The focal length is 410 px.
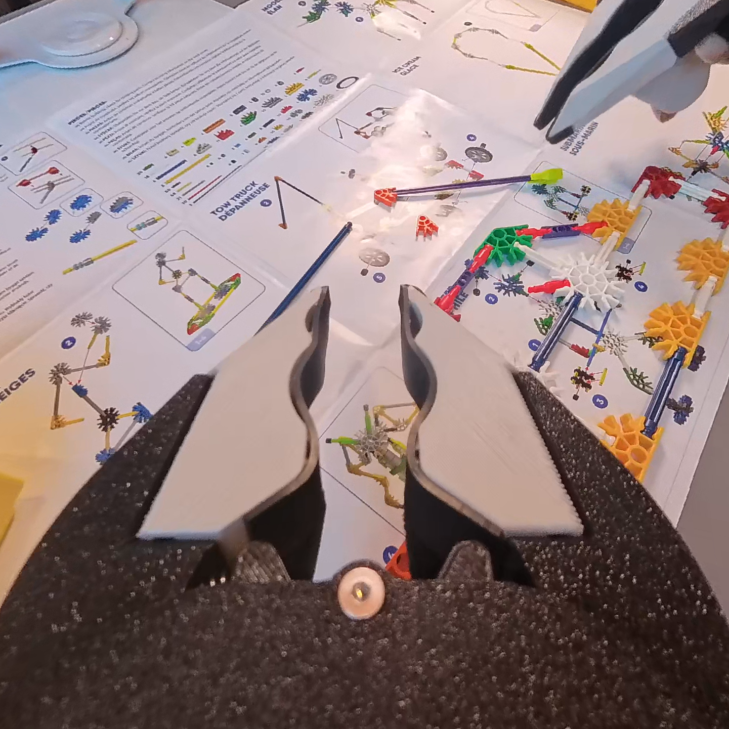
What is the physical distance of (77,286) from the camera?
22.0cm

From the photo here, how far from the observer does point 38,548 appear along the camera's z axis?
75 mm

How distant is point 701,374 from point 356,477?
0.571 feet

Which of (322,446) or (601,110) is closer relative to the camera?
(322,446)

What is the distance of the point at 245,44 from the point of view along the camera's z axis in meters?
0.32

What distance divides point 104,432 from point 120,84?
27.3 centimetres

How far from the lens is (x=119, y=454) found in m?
0.08

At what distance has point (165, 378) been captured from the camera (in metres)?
0.20

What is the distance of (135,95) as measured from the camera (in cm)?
29.1

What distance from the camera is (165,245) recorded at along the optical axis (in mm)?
232

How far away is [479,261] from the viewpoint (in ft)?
0.72

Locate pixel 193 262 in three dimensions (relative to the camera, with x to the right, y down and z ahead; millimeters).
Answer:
(-96, -59, 227)

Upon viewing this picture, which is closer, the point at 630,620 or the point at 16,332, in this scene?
the point at 630,620

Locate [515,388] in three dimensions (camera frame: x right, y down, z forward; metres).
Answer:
(0.034, 0.005, 0.092)

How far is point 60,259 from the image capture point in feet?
0.75

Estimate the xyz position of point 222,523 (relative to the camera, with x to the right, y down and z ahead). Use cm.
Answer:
(-2.2, 2.4, 6.6)

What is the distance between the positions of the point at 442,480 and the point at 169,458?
4.9cm

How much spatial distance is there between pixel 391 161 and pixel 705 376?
0.705 ft

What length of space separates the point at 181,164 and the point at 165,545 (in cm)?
27.0

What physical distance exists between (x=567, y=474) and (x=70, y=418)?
20.6 centimetres

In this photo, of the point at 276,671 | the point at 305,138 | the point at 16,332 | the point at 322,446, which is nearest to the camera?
the point at 276,671

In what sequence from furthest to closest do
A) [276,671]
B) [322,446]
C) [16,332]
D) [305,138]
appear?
[305,138], [16,332], [322,446], [276,671]
